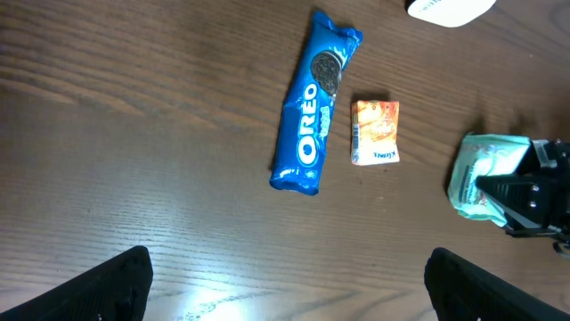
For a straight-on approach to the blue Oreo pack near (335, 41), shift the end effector 5.2 centimetres right and 5.1 centimetres up.
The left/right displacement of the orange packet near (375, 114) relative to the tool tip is 10.1 centimetres right.
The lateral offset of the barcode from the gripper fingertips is 7.9 centimetres right.
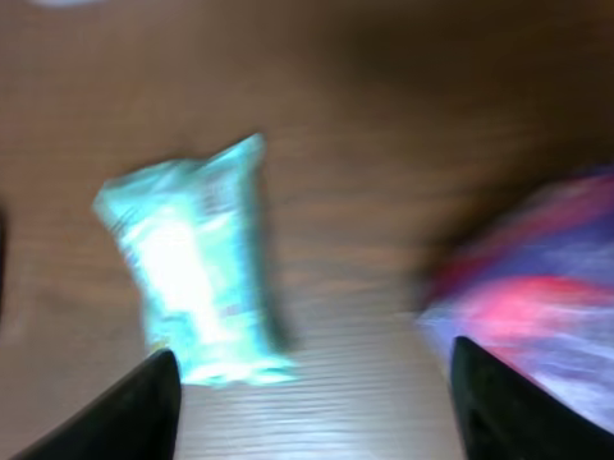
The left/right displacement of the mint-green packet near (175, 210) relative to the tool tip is 6.4 centimetres left.
